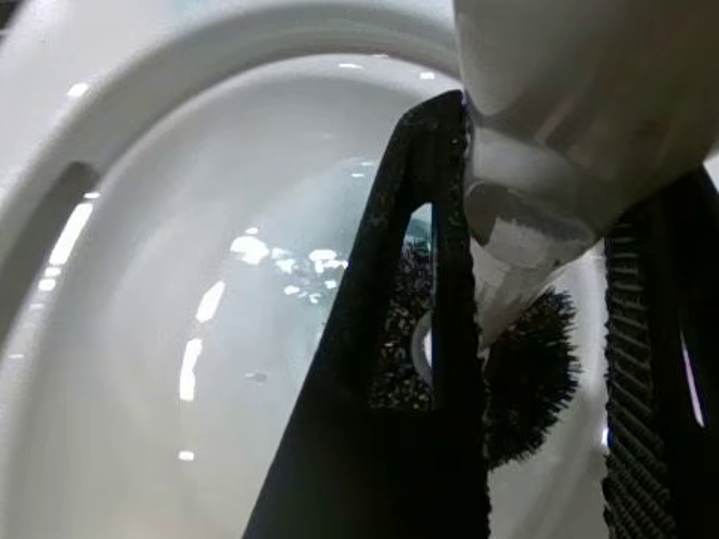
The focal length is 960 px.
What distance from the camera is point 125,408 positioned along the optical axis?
557 millimetres

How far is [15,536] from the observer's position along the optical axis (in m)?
0.502

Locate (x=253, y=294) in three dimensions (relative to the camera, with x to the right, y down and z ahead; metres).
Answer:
(-0.062, 0.014, 0.592)

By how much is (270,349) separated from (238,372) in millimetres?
23

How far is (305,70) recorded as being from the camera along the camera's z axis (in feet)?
1.688

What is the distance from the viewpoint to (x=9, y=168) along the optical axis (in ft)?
1.497

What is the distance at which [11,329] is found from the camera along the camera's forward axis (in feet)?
1.641

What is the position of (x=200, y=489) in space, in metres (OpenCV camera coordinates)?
(-0.087, 0.122, 0.561)

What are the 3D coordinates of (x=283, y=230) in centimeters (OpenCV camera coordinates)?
(-4.4, -2.5, 59.1)

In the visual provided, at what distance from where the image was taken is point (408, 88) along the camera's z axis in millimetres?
508

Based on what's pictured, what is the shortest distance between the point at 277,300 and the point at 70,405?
133 millimetres

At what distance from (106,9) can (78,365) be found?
193mm

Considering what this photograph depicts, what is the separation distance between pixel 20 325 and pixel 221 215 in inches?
4.95

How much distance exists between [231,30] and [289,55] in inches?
1.75

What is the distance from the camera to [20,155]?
17.98 inches

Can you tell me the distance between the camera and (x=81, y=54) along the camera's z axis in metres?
0.460

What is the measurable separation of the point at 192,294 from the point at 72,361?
0.077m

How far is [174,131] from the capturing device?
52.3 cm
